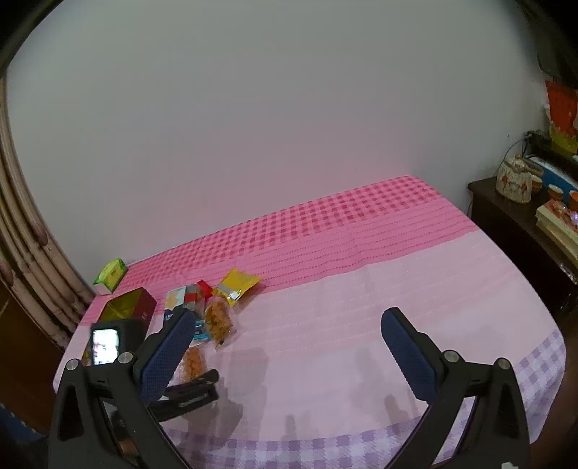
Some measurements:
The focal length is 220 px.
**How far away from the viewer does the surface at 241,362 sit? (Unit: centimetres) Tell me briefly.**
Estimated at 27.5 cm.

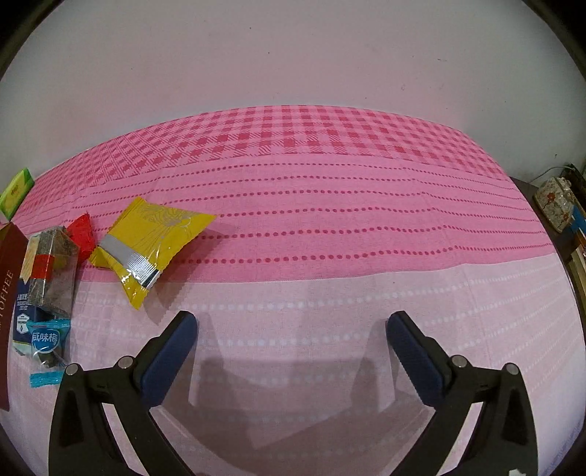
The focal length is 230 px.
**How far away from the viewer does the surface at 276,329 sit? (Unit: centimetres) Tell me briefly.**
Estimated at 11.1 cm.

